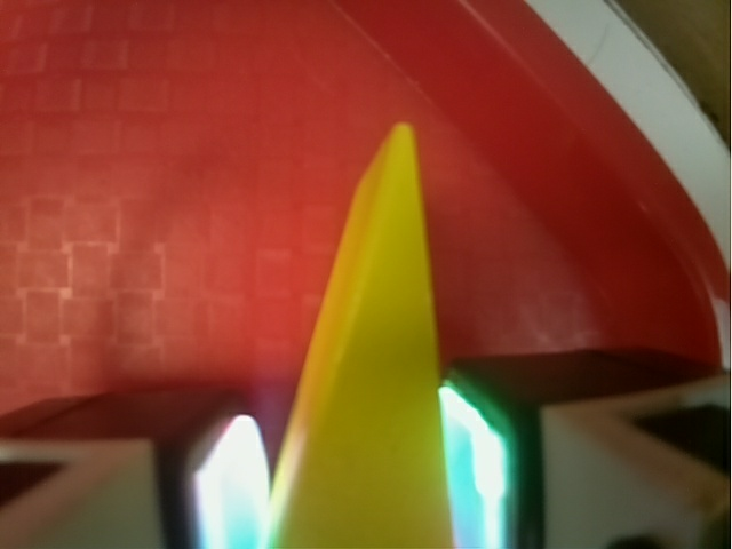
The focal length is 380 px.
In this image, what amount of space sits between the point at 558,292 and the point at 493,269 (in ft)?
0.050

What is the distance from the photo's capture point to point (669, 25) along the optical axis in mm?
87

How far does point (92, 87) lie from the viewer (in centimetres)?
6.7

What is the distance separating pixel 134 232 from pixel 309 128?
1.49 inches

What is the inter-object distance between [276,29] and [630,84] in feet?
0.274

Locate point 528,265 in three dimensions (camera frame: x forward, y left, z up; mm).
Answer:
(76, -37, 3)

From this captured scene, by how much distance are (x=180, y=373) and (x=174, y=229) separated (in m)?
0.026

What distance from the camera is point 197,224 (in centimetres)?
6.9

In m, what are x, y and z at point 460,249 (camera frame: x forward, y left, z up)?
(0.075, -0.022, 0.006)

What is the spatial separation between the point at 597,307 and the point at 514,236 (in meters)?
0.024

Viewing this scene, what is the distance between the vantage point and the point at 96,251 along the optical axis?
6.6 cm

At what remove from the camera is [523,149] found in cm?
6.9

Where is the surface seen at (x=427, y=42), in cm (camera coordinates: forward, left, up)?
(6.7, -1.5, 4.3)

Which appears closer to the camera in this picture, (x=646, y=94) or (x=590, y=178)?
(x=590, y=178)

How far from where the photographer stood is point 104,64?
0.222 ft

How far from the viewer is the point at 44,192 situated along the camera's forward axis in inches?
2.58

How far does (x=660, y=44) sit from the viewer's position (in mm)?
87

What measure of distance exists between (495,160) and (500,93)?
0.045 ft

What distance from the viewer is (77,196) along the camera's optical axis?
0.217 ft
